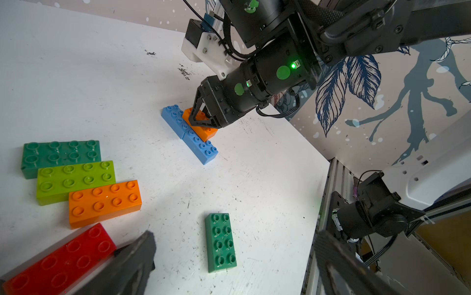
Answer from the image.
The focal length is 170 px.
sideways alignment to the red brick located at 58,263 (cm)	left 14.9
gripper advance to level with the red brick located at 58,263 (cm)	2.0
